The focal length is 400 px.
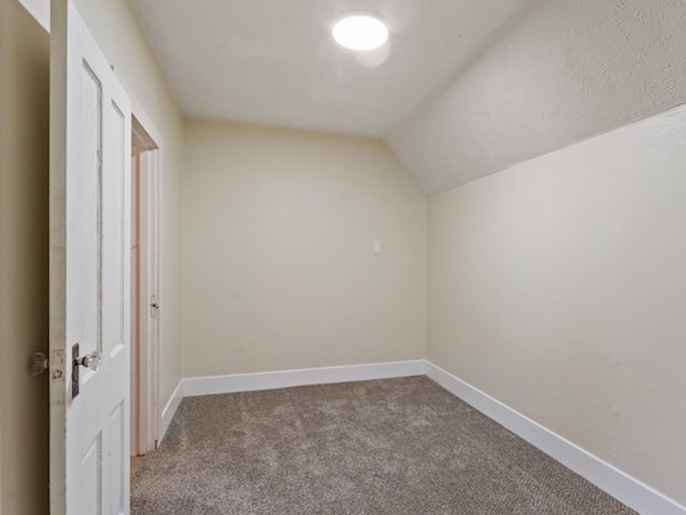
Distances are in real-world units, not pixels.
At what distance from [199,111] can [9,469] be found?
2.97 meters

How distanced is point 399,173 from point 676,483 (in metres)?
3.16

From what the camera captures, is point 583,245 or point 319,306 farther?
point 319,306

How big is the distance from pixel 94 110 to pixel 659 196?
2306 millimetres

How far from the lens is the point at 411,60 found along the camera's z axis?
237 centimetres

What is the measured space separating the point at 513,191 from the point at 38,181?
264 cm

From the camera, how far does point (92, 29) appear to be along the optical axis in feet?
4.95

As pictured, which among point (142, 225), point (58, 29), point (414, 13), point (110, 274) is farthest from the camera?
point (142, 225)

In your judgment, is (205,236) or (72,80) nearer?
(72,80)

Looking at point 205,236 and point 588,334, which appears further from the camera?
point 205,236

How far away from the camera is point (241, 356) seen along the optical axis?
3.70 metres

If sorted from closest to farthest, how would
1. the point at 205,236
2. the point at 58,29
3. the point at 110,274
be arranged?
the point at 58,29 → the point at 110,274 → the point at 205,236

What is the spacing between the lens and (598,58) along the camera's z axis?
5.78 feet

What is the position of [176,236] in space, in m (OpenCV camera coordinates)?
(-1.33, -0.16, 3.27)

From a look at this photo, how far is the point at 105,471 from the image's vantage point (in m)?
1.43

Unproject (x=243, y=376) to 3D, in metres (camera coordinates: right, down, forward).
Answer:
(-0.90, 1.09, 3.69)

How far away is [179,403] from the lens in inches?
133

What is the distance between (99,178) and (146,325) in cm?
146

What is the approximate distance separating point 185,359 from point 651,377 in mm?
3382

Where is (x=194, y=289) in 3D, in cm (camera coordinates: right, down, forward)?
(-131, 29, 360)

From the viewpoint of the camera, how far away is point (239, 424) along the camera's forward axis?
2968 millimetres

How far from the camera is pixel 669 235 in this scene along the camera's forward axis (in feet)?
5.60

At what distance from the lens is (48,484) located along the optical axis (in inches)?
46.6
